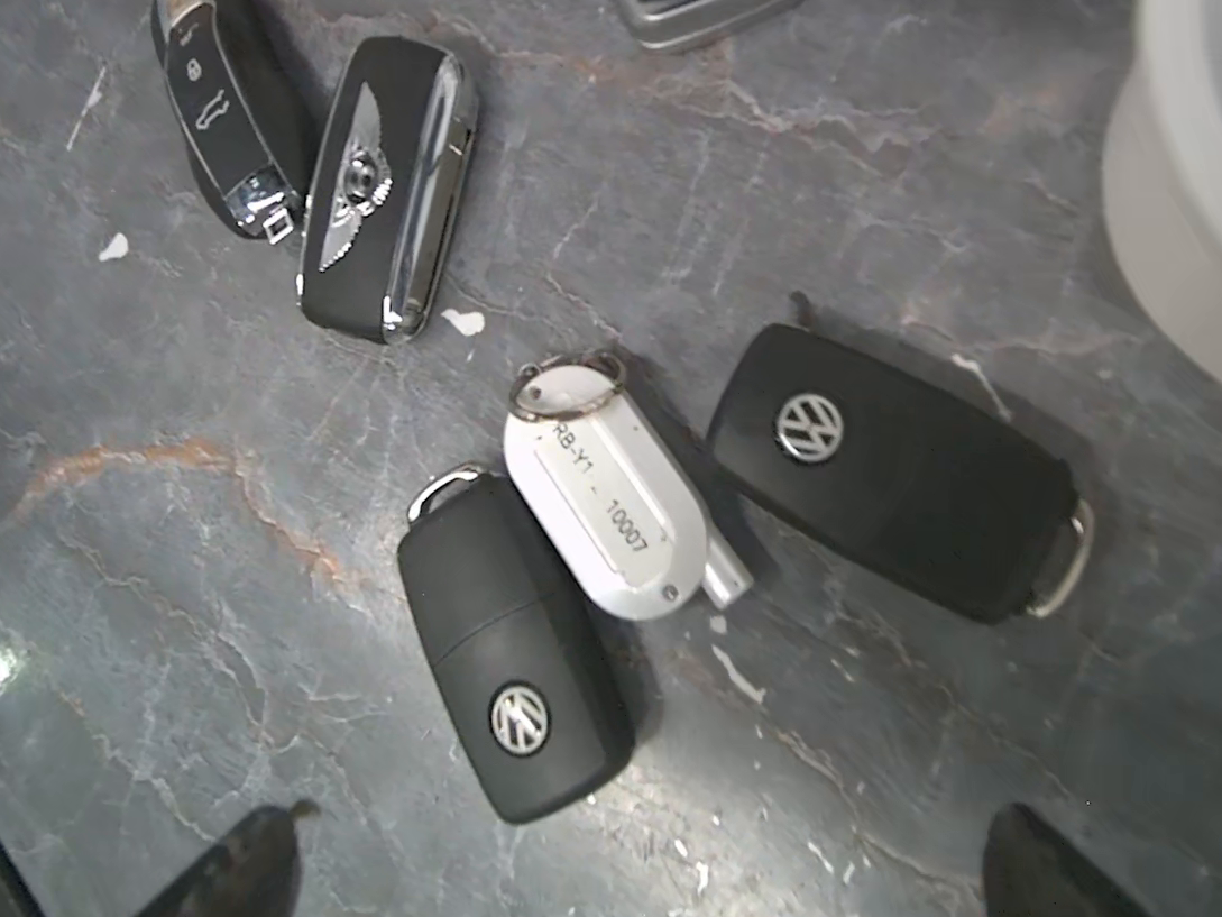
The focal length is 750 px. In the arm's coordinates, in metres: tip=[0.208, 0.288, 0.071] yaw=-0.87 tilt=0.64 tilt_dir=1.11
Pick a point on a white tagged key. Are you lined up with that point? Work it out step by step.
White tagged key: at (611, 506)
Where the gripper would land if lowered straight down: (735, 694)
Gap right in the picture ≈ -0.024 m
Gap up in the picture ≈ 0.036 m
Picture right, in the arm's axes = (cos(yaw), sin(yaw)) = (cos(-0.87), sin(-0.87)) = (0.645, -0.764)
Picture up, in the arm's axes = (-sin(yaw), cos(yaw)) = (0.764, 0.645)
Move = gap right · picture right + gap up · picture up = -0.024 · (0.645, -0.764) + 0.036 · (0.764, 0.645) = (0.012, 0.042) m
New position = tip + move = (0.208, 0.288) + (0.012, 0.042) = (0.220, 0.330) m
Distance to move = √(0.012² + 0.042²) = 0.044 m
Lined up (within 0.02 m)? 0.044 ≥ 0.02, so no
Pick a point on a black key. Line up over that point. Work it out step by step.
Black key: at (515, 647)
Where the gripper would land if lowered straight down: (735, 694)
Gap right in the picture ≈ -0.042 m
Gap up in the picture ≈ 0.009 m
Picture right, in the arm's axes = (cos(yaw), sin(yaw)) = (cos(-0.87), sin(-0.87)) = (0.645, -0.764)
Picture up, in the arm's axes = (-sin(yaw), cos(yaw)) = (0.764, 0.645)
Move = gap right · picture right + gap up · picture up = -0.042 · (0.645, -0.764) + 0.009 · (0.764, 0.645) = (-0.020, 0.038) m
New position = tip + move = (0.208, 0.288) + (-0.020, 0.038) = (0.188, 0.326) m
Distance to move = √((-0.020)² + 0.038²) = 0.043 m
Lined up to begin with (within 0.02 m)? 0.043 ≥ 0.02, so no
